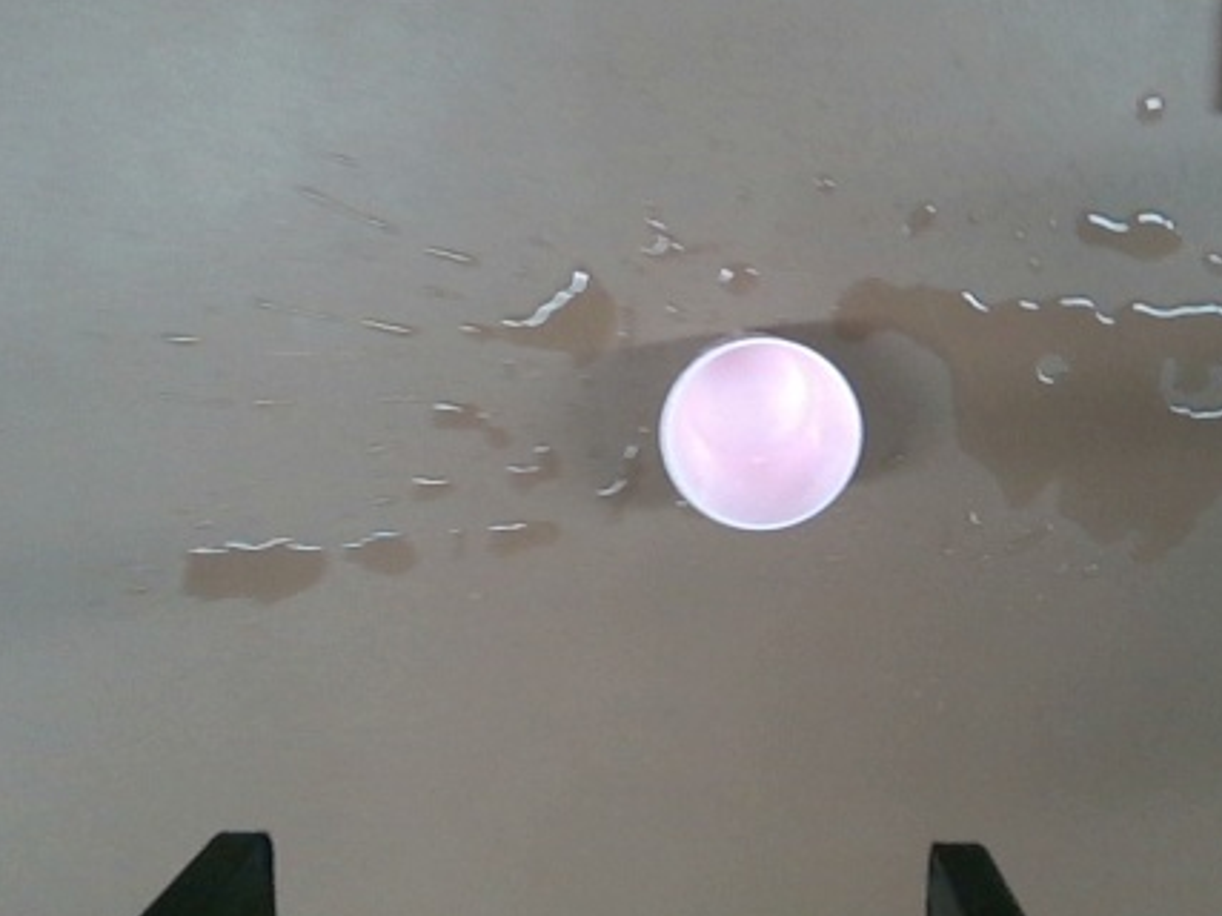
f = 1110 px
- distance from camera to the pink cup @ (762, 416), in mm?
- Approximately 485 mm
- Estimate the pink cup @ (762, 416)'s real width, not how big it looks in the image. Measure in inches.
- Approximately 3.1 in
